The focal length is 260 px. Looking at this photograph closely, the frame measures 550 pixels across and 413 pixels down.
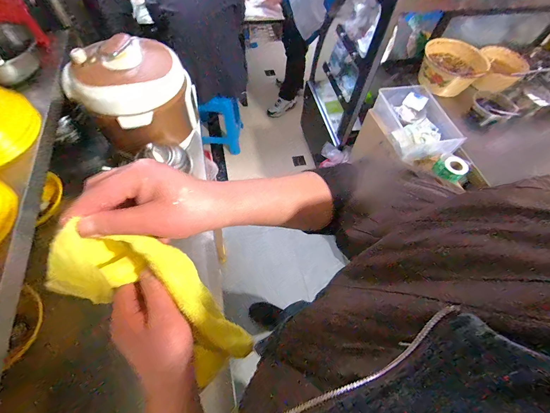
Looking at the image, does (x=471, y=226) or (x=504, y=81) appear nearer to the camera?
(x=471, y=226)

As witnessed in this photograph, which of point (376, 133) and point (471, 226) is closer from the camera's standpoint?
point (471, 226)

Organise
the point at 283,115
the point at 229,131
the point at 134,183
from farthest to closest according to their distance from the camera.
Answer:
the point at 283,115, the point at 229,131, the point at 134,183

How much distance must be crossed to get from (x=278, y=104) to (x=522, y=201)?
2165mm

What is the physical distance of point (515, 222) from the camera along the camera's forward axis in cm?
17.2

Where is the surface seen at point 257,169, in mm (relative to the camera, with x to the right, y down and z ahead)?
(-138, -285, 2036)

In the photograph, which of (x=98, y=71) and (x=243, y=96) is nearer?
(x=98, y=71)

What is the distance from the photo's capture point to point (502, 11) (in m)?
1.084

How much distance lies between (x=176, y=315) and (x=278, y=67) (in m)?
2.145

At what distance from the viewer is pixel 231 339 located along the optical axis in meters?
0.307

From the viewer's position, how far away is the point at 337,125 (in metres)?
1.557

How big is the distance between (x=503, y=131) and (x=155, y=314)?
139.0 cm

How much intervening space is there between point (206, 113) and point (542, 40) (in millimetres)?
1932

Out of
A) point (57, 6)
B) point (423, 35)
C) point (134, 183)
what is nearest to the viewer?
point (134, 183)

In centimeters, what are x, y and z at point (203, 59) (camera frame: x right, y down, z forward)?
(-46.2, -94.5, 169.6)

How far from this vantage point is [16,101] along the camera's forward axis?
0.521 meters

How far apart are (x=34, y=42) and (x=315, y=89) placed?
1.451 metres

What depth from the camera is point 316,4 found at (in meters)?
1.630

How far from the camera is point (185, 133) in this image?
784 mm

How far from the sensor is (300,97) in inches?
82.84

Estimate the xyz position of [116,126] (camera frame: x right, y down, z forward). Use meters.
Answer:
(-0.390, -0.196, 0.650)

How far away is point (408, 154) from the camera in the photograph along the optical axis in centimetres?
91.3

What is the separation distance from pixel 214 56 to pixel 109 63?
125.6 cm
